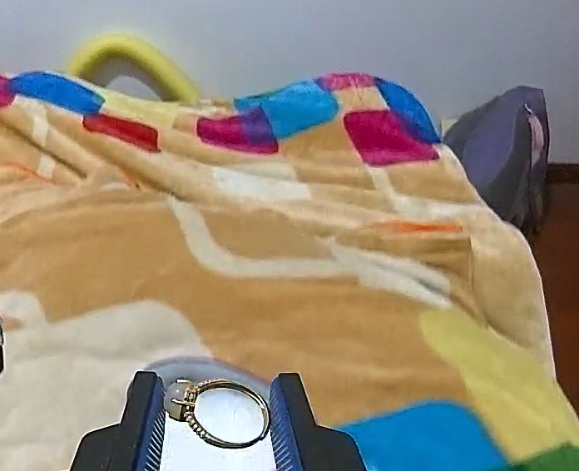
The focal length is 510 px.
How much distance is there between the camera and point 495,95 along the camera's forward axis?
4.841 feet

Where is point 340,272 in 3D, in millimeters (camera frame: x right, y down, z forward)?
(38, 27, 377)

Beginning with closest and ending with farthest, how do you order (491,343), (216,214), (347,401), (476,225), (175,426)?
(175,426) < (347,401) < (491,343) < (216,214) < (476,225)

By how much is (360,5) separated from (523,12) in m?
0.510

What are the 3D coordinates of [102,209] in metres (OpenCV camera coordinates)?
(-0.148, -0.022, 0.390)

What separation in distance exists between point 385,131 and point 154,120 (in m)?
0.337

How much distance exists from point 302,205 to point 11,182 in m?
0.341

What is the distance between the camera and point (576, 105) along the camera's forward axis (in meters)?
1.497

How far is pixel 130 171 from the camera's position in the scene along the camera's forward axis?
0.588 m

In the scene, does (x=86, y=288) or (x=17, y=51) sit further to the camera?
(x=17, y=51)

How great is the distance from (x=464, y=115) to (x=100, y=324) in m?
1.366

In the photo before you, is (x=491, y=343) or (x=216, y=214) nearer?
(x=491, y=343)

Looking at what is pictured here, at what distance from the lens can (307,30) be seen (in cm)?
134.8

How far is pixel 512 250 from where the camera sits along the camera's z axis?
48.5 centimetres

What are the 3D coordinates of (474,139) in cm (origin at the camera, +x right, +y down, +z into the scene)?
(51.7, -26.6, 134.6)

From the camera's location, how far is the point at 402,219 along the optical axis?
536 millimetres

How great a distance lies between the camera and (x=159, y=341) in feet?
1.025

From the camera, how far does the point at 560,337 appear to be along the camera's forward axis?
3.572 feet

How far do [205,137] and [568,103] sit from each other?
1336 mm

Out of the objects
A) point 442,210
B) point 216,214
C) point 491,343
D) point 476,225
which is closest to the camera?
point 491,343

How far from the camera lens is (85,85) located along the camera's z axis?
2.541ft

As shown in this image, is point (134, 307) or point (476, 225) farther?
point (476, 225)

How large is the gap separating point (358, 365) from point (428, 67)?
1321 millimetres
